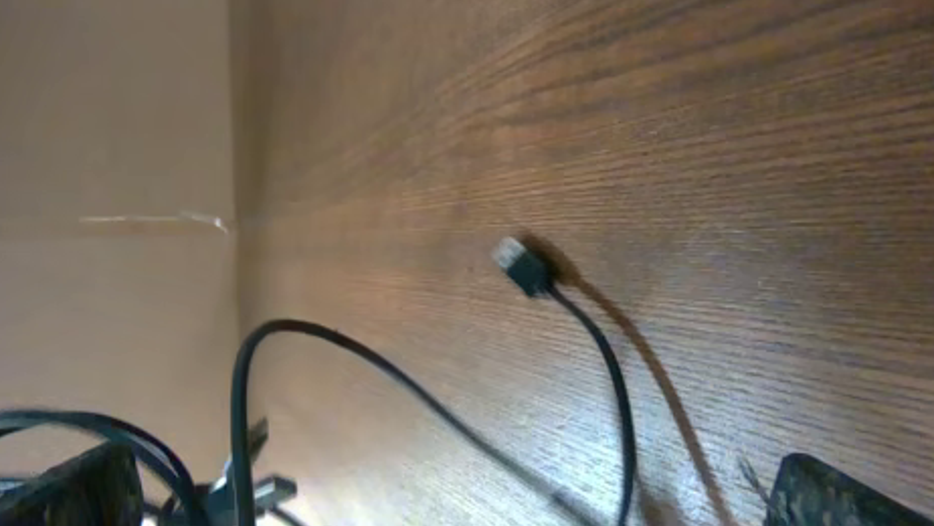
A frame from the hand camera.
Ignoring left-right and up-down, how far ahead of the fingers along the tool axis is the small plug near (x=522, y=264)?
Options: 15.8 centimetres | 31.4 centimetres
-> 15.8 centimetres
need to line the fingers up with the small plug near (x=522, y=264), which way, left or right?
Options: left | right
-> right
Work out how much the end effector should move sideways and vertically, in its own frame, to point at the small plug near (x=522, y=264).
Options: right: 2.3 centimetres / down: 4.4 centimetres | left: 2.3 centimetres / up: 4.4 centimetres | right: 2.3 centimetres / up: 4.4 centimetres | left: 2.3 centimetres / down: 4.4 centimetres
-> right: 2.3 centimetres / down: 4.4 centimetres
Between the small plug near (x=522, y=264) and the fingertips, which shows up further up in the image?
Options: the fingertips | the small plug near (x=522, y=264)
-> the small plug near (x=522, y=264)
